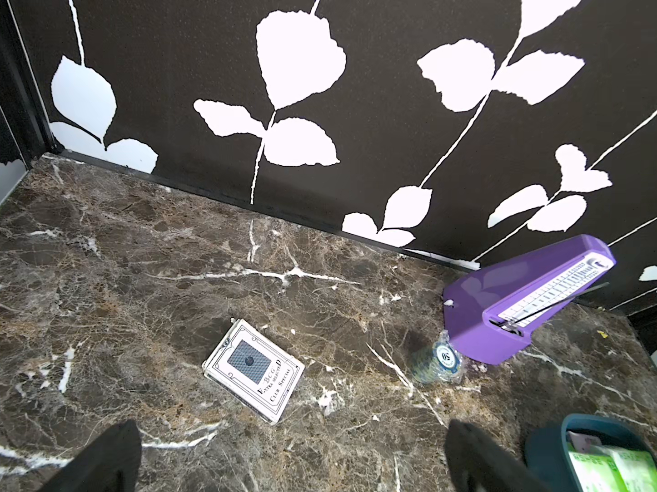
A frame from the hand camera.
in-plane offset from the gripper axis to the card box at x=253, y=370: 4.8 centimeters left, then 15.3 centimeters down.
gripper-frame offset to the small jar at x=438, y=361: 17.1 centimeters right, then 17.9 centimeters down, then 22.0 centimeters forward.
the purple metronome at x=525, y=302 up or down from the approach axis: Down.
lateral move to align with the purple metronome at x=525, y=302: 29.1 centimeters right.
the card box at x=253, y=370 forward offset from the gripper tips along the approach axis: 18.0 centimeters.
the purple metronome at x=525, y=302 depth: 39.2 centimeters.
